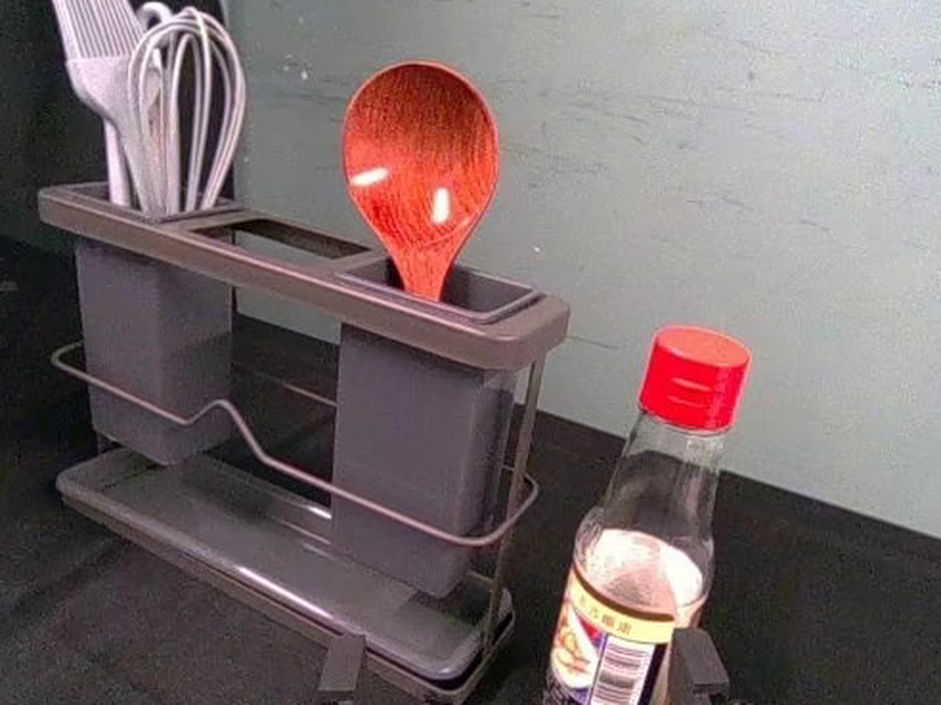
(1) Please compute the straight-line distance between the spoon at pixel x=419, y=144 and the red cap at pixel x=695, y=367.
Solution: 14.1 centimetres
